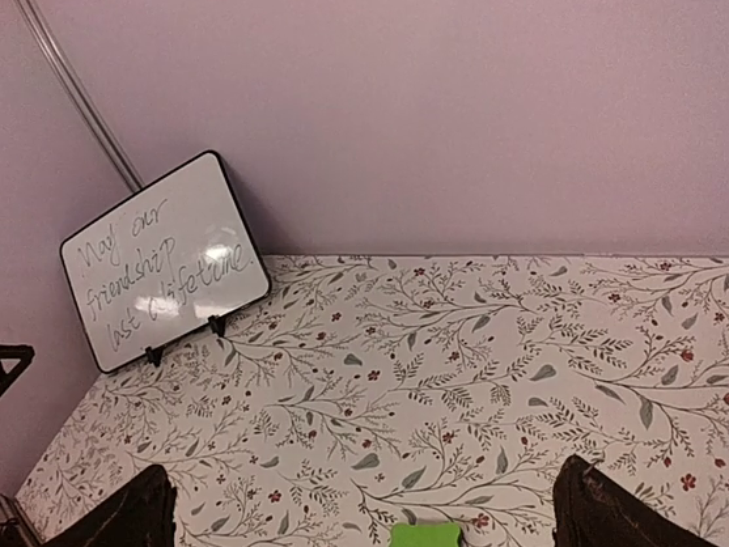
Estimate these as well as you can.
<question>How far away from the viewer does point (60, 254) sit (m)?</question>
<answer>0.792</answer>
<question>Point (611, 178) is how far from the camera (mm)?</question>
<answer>499</answer>
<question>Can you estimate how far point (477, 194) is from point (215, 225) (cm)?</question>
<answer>45.3</answer>
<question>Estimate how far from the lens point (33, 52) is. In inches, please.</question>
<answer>26.9</answer>
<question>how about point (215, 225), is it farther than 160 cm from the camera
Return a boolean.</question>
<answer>false</answer>
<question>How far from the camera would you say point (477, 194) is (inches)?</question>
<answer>23.9</answer>
